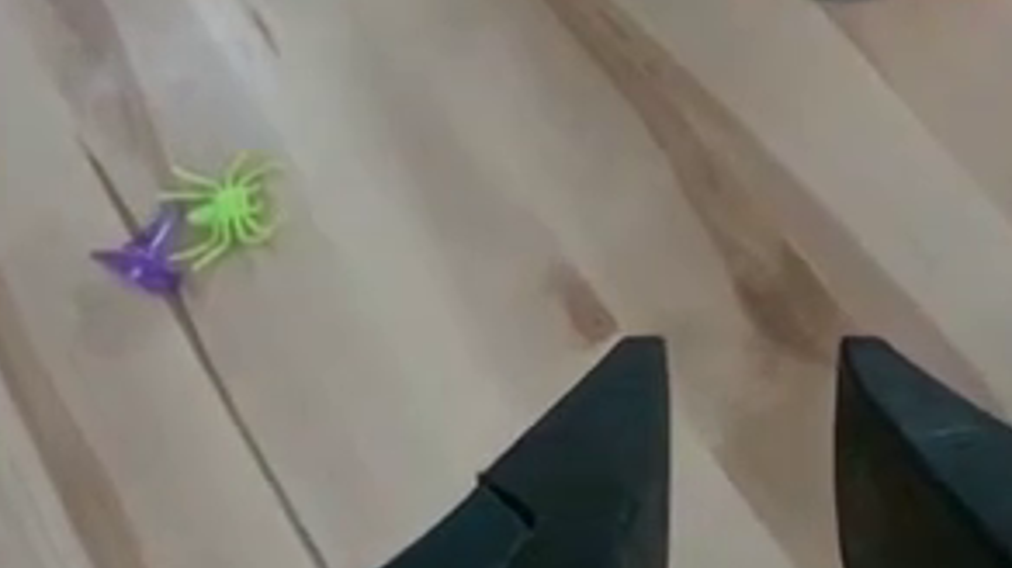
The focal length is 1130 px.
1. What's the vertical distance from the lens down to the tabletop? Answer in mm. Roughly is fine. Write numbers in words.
Two hundred fifty-six millimetres.
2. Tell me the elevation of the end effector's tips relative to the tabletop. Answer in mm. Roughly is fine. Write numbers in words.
One hundred forty-six millimetres.
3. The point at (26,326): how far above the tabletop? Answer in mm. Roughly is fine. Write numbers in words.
Zero millimetres.
